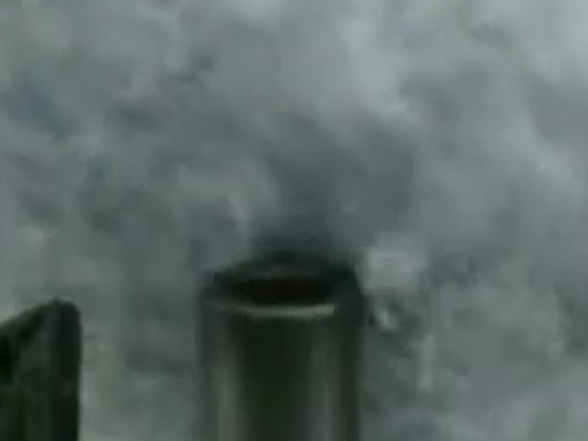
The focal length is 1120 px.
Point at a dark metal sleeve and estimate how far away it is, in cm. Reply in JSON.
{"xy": [285, 427], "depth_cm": 12.5}
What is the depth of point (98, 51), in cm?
13.6
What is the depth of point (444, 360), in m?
0.13
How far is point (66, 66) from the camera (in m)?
0.14
